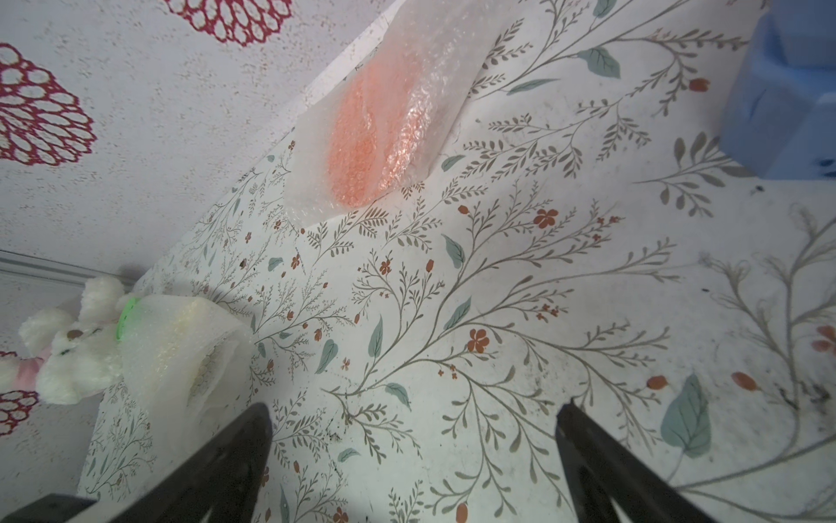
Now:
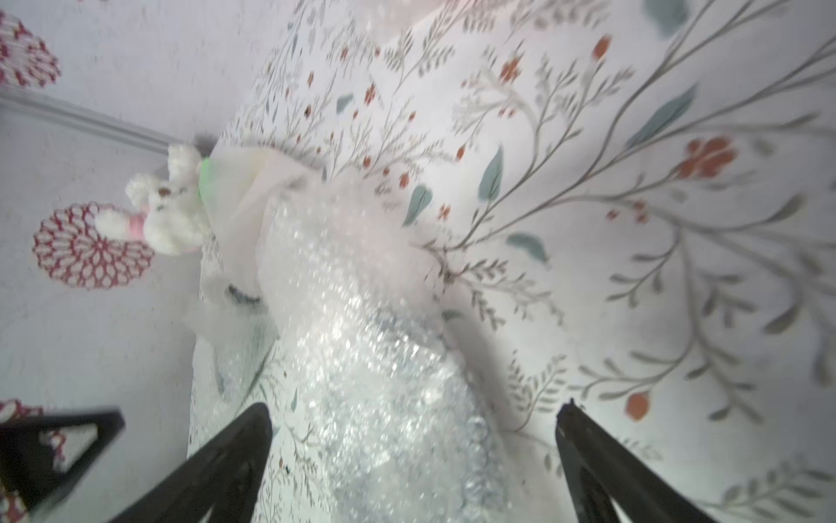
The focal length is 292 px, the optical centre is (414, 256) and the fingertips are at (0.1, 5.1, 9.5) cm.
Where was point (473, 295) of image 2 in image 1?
[365, 434]
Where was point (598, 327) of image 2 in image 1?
[438, 455]
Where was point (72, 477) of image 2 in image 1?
out of view
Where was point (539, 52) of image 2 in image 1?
[400, 260]
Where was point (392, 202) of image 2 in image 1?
[309, 352]
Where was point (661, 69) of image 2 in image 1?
[455, 286]
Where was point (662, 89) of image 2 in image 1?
[457, 297]
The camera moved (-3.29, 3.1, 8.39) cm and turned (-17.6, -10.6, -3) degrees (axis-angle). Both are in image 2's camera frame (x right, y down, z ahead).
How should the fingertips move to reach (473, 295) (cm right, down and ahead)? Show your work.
Match in image 1: (365, 434)
Lens distortion: small
Without the rotation = (365, 434) rotated by (17.6, 10.6, 3) degrees = (417, 325)
Parallax in x = 417 - 473 = -56 px
Pixels from centre = 417 - 414 = 3 px
Depth = (focal length * move right - pixels from centre * move ahead) / parallax = (292 * (-3.29) - 3 * 8.39) / (-56) = (-960.68 - 25.17) / (-56) = -985.85 / (-56) = 17.6 cm
Right of the camera: about 3.6 cm
Down from the camera: about 2.2 cm
From the fingertips = (right, down, depth) - fingertips = (3.6, 2.2, 17.6) - (0.1, 5.1, 9.5) = (3.5, -2.9, 8.1) cm
Would the fingertips close on that exact spot? no
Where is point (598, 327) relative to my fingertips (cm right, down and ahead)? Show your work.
Match in image 1: (438, 455)
Lens distortion: small
Without the rotation = (438, 455) rotated by (17.6, 10.6, 3) degrees = (480, 349)
Parallax in x = 480 - 598 = -118 px
Pixels from centre = 480 - 414 = 66 px
Depth = (focal length * move right - pixels from centre * move ahead) / parallax = (292 * (-3.29) - 66 * 8.39) / (-118) = (-960.68 - 553.74) / (-118) = -1514.42 / (-118) = 12.8 cm
Right of the camera: about 8.1 cm
Down from the camera: about 2.9 cm
From the fingertips = (right, down, depth) - fingertips = (8.1, 2.9, 12.8) - (0.1, 5.1, 9.5) = (8.0, -2.2, 3.3) cm
Would the fingertips close on that exact spot? no
